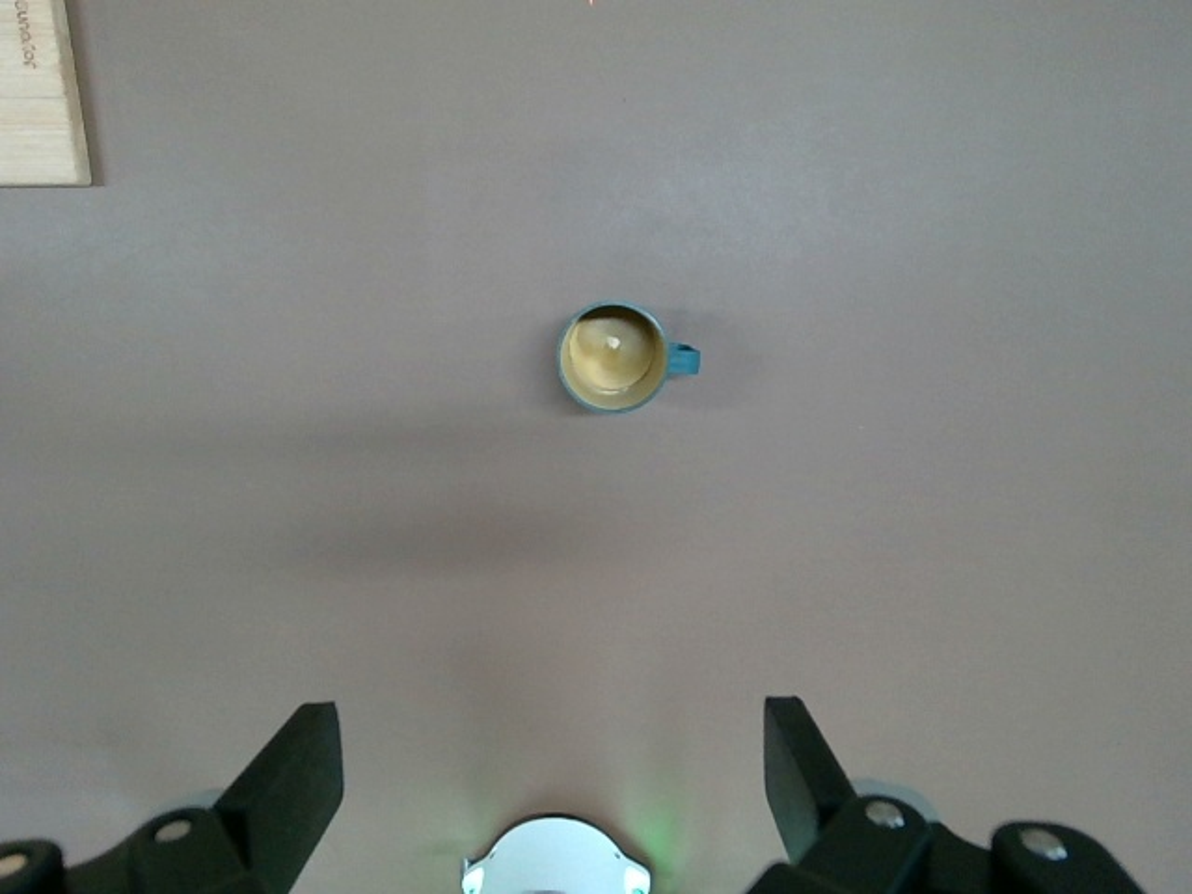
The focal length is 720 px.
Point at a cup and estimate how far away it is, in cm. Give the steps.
Pixel: (619, 358)
Edge pixels: (564, 386), (662, 328)
Span in pixels = √((662 − 564)² + (386 − 328)²) = 114 px
True span ≈ 9.3 cm
Distance from the camera = focal length × true span / span in pixels = 720 × 9.3 / 114 = 58.7 cm
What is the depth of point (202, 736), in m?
0.714
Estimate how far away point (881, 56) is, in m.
0.563
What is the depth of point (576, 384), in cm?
59.6
